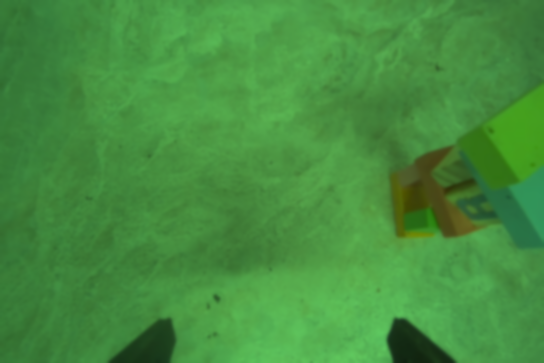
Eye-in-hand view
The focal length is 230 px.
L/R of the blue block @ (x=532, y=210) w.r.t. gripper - right
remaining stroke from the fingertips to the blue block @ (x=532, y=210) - 4.2cm
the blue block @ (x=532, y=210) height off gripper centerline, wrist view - up 2.8cm
